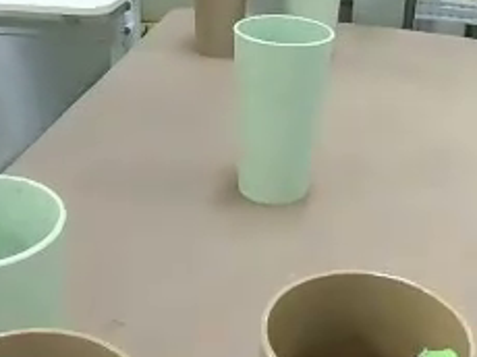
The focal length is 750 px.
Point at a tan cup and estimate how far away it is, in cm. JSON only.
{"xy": [347, 335], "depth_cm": 32.5}
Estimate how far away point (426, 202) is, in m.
0.681
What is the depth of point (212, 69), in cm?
101.0
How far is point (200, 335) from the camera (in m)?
0.522
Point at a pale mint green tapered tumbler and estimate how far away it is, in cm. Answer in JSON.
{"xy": [283, 50], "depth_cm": 60.1}
